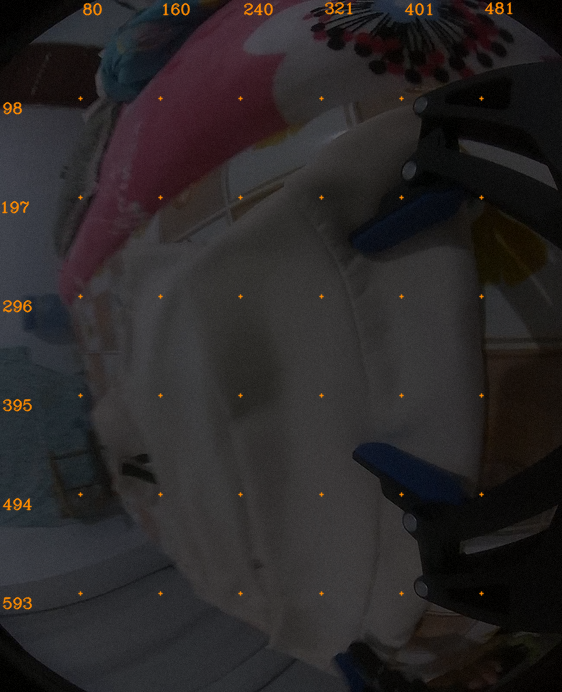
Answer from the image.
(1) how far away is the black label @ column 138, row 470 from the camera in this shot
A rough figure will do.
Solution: Approx. 0.30 metres
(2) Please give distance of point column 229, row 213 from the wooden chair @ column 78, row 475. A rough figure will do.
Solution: Approx. 2.35 metres
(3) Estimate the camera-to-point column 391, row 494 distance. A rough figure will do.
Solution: Approx. 0.08 metres
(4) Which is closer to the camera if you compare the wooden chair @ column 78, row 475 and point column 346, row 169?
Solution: Point column 346, row 169
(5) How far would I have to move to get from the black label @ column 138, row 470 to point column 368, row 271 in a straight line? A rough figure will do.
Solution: Approx. 0.36 metres
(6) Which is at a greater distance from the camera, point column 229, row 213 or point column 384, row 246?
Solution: Point column 229, row 213
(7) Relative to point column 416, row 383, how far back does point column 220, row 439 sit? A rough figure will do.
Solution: Approx. 0.07 metres
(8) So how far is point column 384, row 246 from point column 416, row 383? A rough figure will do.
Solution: Approx. 0.06 metres
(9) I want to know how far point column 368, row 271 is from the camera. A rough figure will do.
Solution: Approx. 0.11 metres
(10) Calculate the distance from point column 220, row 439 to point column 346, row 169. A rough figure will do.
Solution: Approx. 0.18 metres
